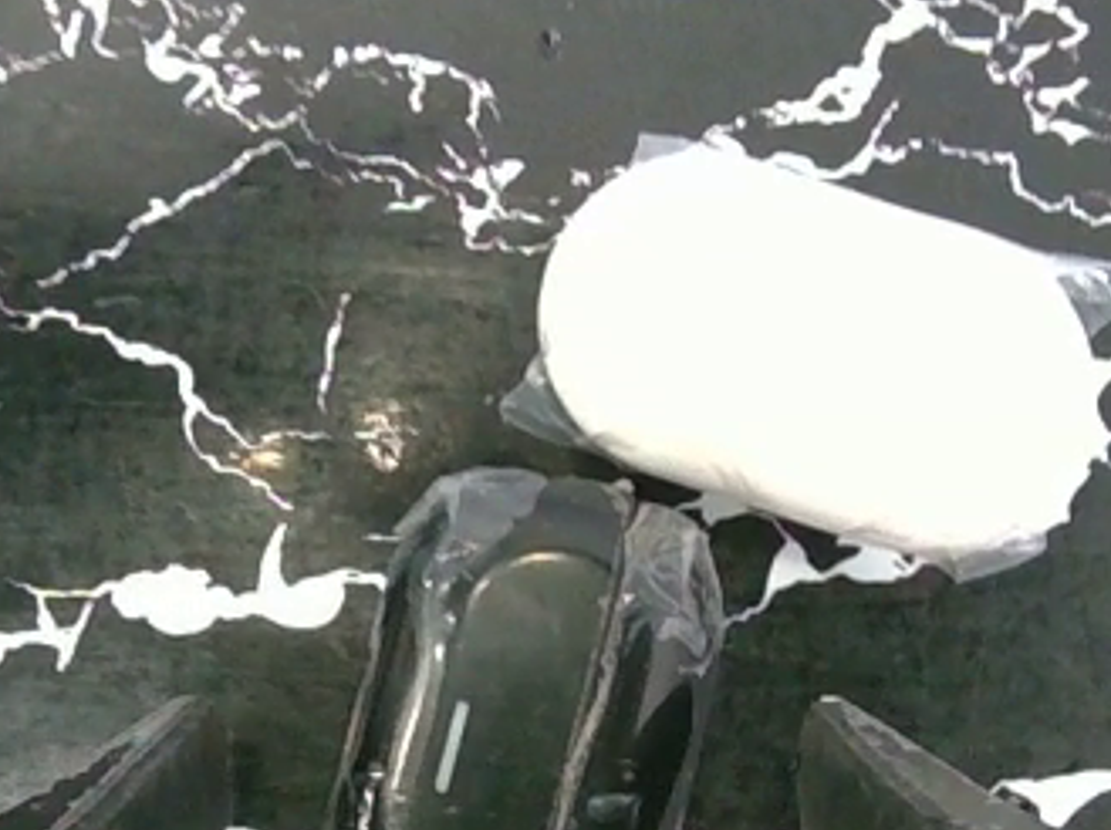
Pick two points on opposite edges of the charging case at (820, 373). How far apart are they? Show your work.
Real span ~ 4.0 cm
Opposite edges: (772, 519), (877, 201)
Span in the image = sqrt((877 - 772)**2 + (519 - 201)**2) = 335 px
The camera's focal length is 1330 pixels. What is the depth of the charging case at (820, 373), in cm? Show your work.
Depth = focal length * real span / span in the image = 1330 * 4.0 / 335 = 15.9 cm
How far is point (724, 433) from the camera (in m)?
0.156
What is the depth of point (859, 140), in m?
0.179
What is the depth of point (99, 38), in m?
0.176
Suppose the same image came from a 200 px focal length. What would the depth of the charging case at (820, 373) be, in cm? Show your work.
Depth = focal length * real span / span in the image = 200 * 4.0 / 335 = 2.4 cm
